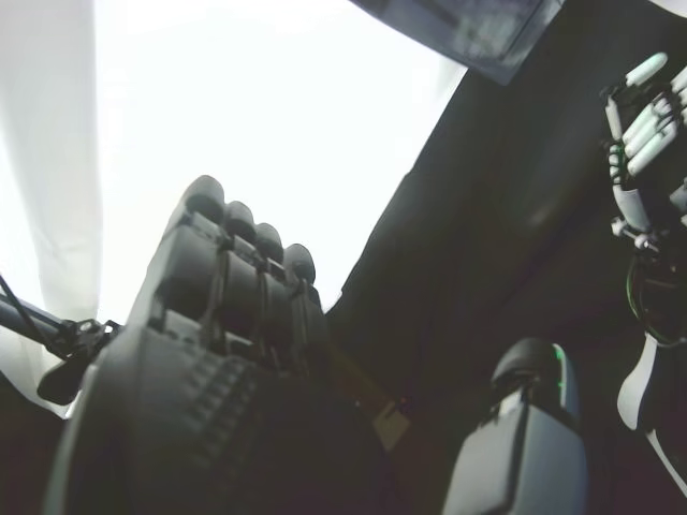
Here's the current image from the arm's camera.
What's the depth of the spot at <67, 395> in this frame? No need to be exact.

10 in

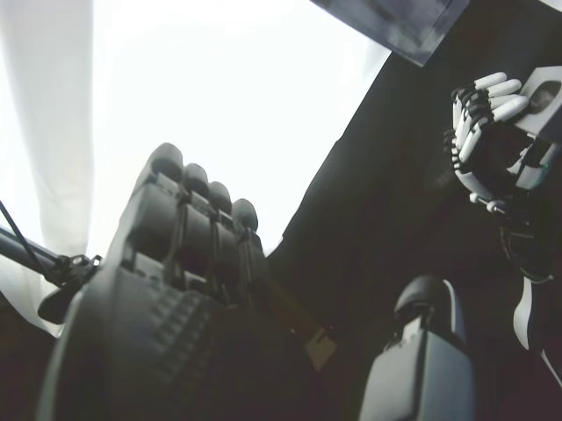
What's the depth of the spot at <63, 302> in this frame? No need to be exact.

10 in

